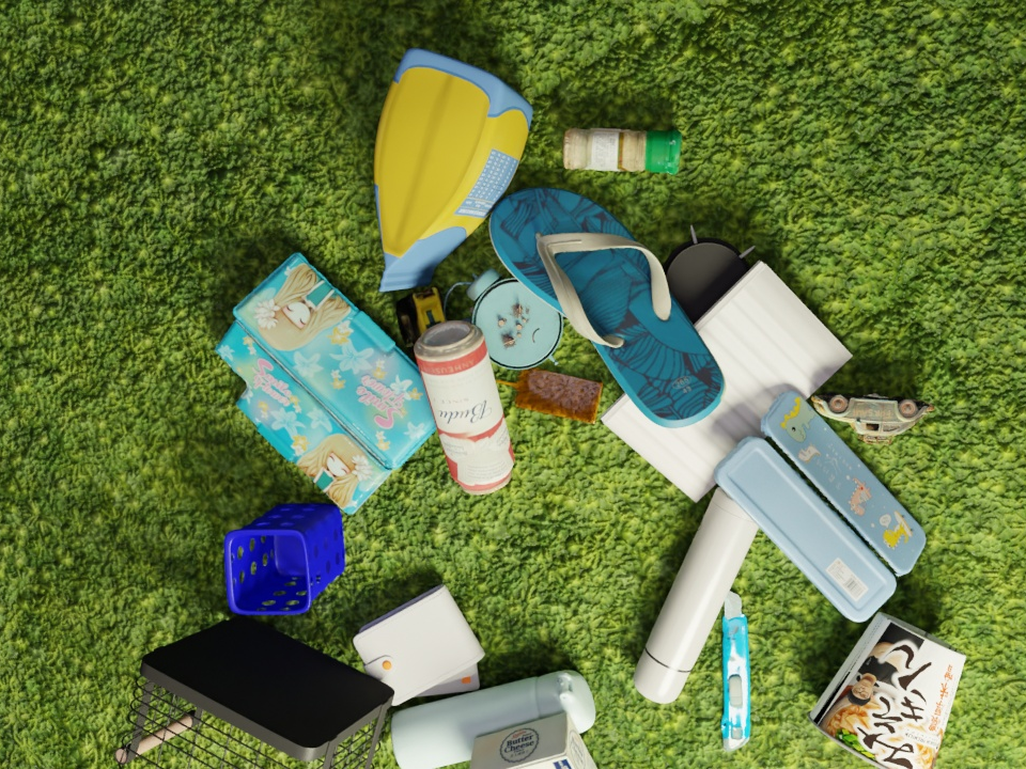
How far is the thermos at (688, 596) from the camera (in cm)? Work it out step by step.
Opposite edges: (737, 503), (649, 699)
Actual size parallel to the image plane ≈ 21.5 cm
Apparent size = √((737 − 649)² + (699 − 503)²) = 215 px
Focal length ≈ 980 px
Depth = focal length × actual size ÷ apparent size = 980 × 21.5 ÷ 215 = 98.0 cm
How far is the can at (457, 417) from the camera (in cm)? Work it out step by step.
Opposite edges: (442, 322), (491, 493)
Actual size parallel to the image plane ≈ 17.2 cm
Apparent size = √((491 − 442)² + (493 − 322)²) = 178 px
Depth = focal length × actual size ÷ apparent size = 980 × 17.2 ÷ 178 = 94.7 cm
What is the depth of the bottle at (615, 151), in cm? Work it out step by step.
Opposite edges: (563, 149), (680, 152)
Actual size parallel to the image plane ≈ 11.2 cm
Apparent size = √((680 − 563)² + (152 − 149)²) = 117 px
Depth = focal length × actual size ÷ apparent size = 980 × 11.2 ÷ 117 = 93.8 cm
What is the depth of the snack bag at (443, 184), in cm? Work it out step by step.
Opposite edges: (470, 65), (394, 291)
Actual size parallel to the image plane ≈ 22.0 cm
Apparent size = √((470 − 394)² + (291 − 65)²) = 238 px
Depth = focal length × actual size ÷ apparent size = 980 × 22.0 ÷ 238 = 90.6 cm
